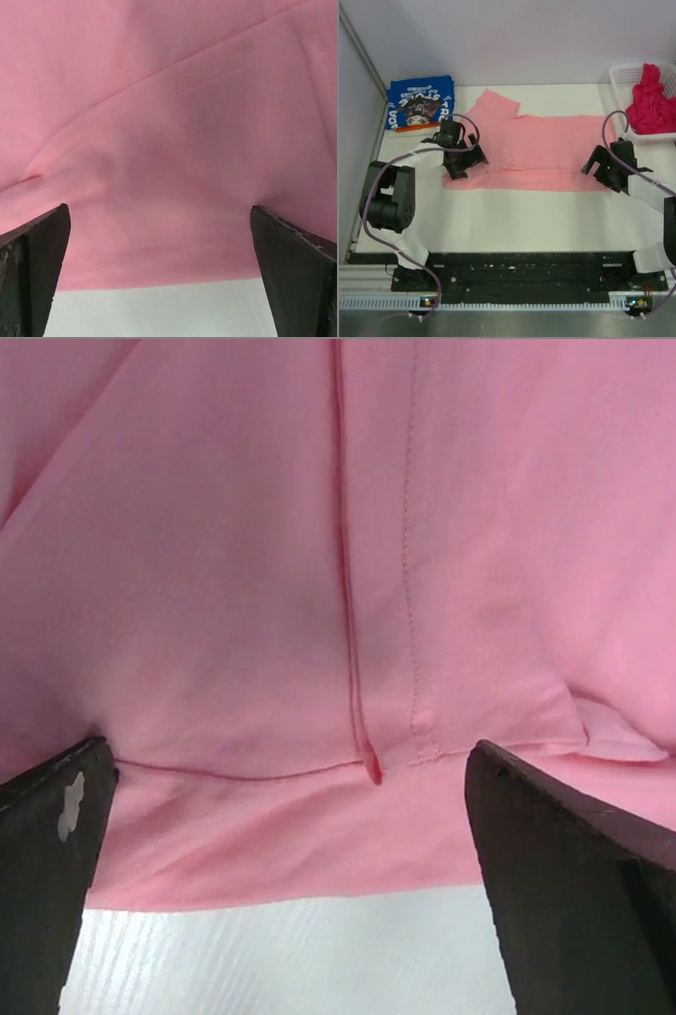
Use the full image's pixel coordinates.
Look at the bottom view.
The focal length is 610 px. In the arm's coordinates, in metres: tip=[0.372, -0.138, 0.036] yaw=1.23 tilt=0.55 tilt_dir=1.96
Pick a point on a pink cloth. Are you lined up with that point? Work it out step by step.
Pink cloth: pixel (238, 551)
Where the gripper would land: (255, 721)
Offset right in the image ≈ -0.003 m
Offset up in the image ≈ 0.047 m
Image right, in the arm's axes = (cos(yaw), sin(yaw)) = (cos(1.23), sin(1.23)) = (0.334, 0.942)
Image up, in the arm's axes = (-sin(yaw), cos(yaw)) = (-0.942, 0.334)
Move = offset right × image right + offset up × image up = -0.003 × (0.334, 0.942) + 0.047 × (-0.942, 0.334) = (-0.045, 0.013) m
Target = tip + move = (0.372, -0.138) + (-0.045, 0.013) = (0.327, -0.125) m
Distance to move = √((-0.045)² + 0.013²) = 0.047 m
Lined up (within 0.02 m)? 0.047 ≥ 0.02, so no
